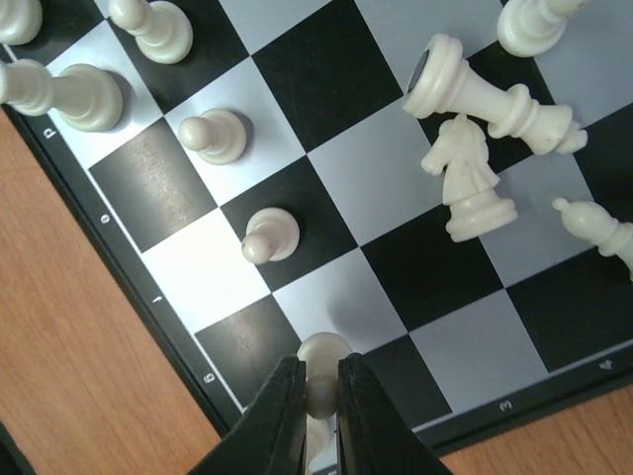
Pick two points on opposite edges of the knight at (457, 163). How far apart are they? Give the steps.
True size ≈ 3.1 cm
Edges: (441, 125), (486, 232)
Size in the image = sqrt((486 - 441)^2 + (232 - 125)^2) = 116 px
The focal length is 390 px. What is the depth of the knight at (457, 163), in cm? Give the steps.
Distance = focal length * true size / size in the image = 390 * 3.1 / 116 = 10.4 cm
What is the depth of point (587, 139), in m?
0.10
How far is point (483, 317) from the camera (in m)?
0.12
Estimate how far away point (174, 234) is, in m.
0.12
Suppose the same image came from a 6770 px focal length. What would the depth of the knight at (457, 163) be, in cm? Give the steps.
Distance = focal length * true size / size in the image = 6770 * 3.1 / 116 = 180.9 cm
